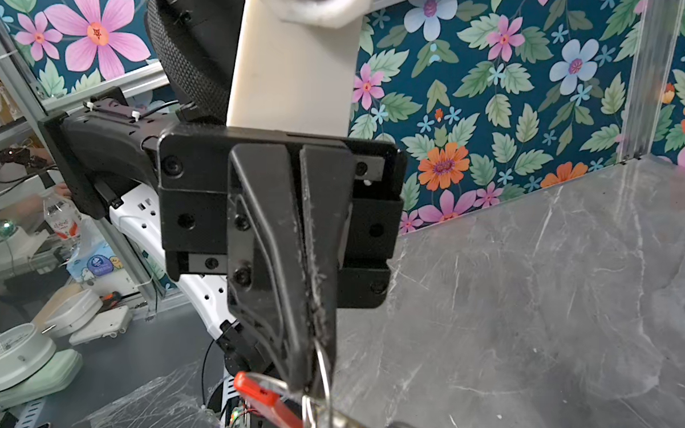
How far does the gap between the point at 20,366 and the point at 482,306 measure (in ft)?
2.469

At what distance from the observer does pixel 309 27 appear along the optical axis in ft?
0.462

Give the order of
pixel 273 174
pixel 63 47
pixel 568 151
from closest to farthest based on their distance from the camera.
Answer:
pixel 273 174
pixel 63 47
pixel 568 151

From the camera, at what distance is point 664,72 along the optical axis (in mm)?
761

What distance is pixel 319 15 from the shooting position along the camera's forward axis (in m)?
0.124

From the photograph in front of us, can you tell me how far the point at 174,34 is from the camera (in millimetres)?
196

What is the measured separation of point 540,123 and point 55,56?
85.4 centimetres

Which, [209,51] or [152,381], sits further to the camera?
[152,381]

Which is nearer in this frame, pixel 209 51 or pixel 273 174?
pixel 273 174

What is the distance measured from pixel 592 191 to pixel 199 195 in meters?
0.781

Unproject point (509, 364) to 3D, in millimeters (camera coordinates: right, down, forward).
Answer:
(209, 182, 496)

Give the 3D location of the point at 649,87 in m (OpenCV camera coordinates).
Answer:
(0.559, -0.213, 0.782)

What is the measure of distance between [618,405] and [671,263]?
0.249 m

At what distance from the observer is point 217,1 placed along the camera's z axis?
0.194 meters

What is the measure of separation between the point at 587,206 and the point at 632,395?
1.175 ft

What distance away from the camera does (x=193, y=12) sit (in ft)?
0.632

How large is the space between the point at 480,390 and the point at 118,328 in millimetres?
636

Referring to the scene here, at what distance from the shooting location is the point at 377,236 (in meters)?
0.177

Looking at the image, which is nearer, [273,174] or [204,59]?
[273,174]

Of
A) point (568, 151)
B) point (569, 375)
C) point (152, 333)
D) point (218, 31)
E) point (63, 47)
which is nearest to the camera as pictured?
point (218, 31)

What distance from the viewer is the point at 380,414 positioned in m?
0.474

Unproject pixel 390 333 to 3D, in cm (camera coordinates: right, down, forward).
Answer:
(7.2, 17.2, 57.7)

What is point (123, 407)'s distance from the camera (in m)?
0.556
